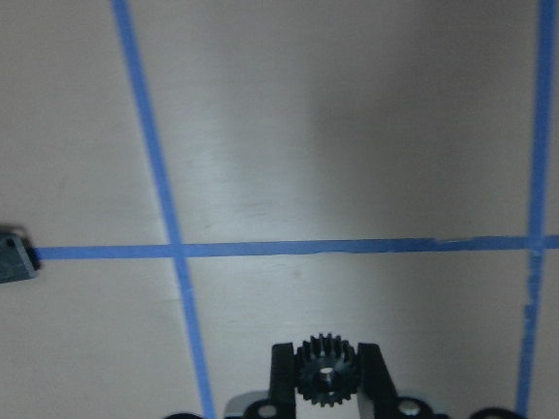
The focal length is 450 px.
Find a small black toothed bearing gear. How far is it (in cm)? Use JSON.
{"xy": [327, 366], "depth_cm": 14.2}
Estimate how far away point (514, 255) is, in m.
0.286
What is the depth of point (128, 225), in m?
0.295
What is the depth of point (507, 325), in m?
0.303
